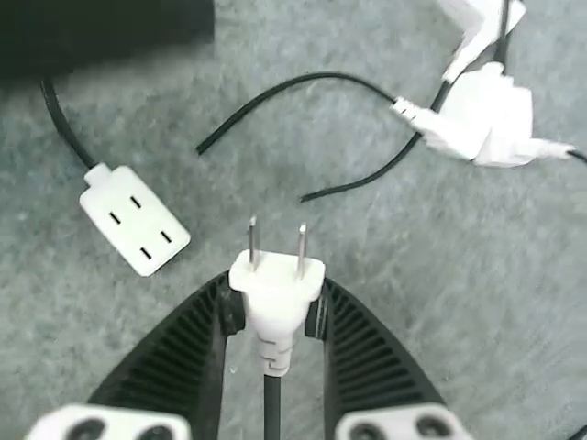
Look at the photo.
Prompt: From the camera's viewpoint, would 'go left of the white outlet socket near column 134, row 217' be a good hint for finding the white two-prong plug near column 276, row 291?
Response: no

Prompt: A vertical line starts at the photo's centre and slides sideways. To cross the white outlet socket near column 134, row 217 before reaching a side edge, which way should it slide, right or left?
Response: left

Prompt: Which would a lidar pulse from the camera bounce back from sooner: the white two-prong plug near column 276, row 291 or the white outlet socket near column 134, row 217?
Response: the white two-prong plug

